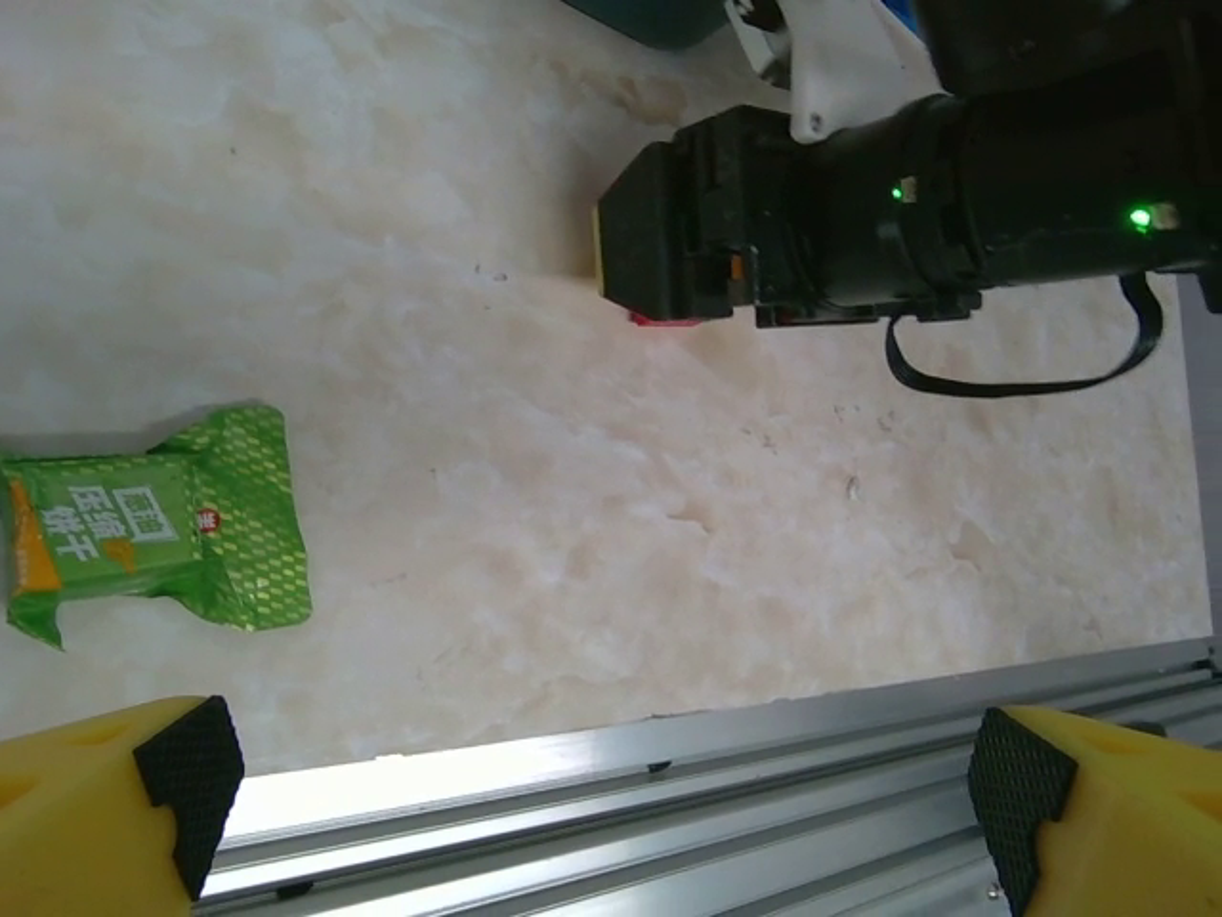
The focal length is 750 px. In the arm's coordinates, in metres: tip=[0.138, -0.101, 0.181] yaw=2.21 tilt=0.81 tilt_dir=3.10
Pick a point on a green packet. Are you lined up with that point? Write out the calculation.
Green packet: at (153, 526)
Spot straight below the gripper: (297, 637)
Error right in the picture ≈ -0.043 m
Error up in the picture ≈ 0.032 m
Picture right, in the arm's axes = (cos(yaw), sin(yaw)) = (cos(2.21), sin(2.21)) = (-0.597, 0.803)
Picture up, in the arm's axes = (-sin(yaw), cos(yaw)) = (-0.803, -0.597)
Move = error right × picture right + error up × picture up = -0.043 × (-0.597, 0.803) + 0.032 × (-0.803, -0.597) = (0.000, -0.054) m
New position = tip + move = (0.138, -0.101) + (0.000, -0.054) = (0.138, -0.155) m
Length of the move = √(0.000² + (-0.054)²) = 0.054 m
Lined up (within 0.02 m)? 0.054 ≥ 0.02, so no
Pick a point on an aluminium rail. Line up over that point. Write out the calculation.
Aluminium rail: at (667, 782)
Spot straight below the gripper: (297, 637)
Error right in the picture ≈ 0.152 m
Error up in the picture ≈ -0.066 m
Picture right, in the arm's axes = (cos(yaw), sin(yaw)) = (cos(2.21), sin(2.21)) = (-0.597, 0.803)
Picture up, in the arm's axes = (-sin(yaw), cos(yaw)) = (-0.803, -0.597)
Move = error right × picture right + error up × picture up = 0.152 × (-0.597, 0.803) + (-0.066) × (-0.803, -0.597) = (-0.038, 0.161) m
New position = tip + move = (0.138, -0.101) + (-0.038, 0.161) = (0.100, 0.060) m
Length of the move = √((-0.038)² + 0.161²) = 0.165 m
Lined up before moving (within 0.02 m)? 0.165 ≥ 0.02, so no
